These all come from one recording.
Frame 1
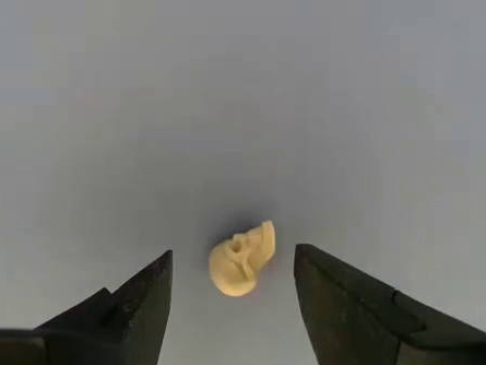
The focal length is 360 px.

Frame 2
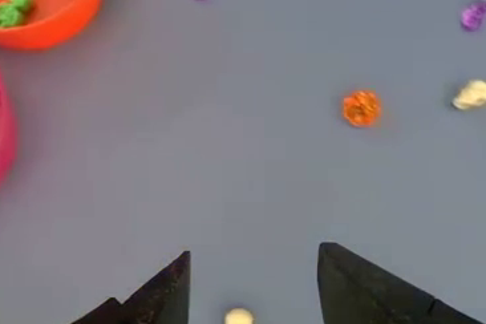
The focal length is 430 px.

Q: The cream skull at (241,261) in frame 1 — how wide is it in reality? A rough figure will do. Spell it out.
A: two centimetres
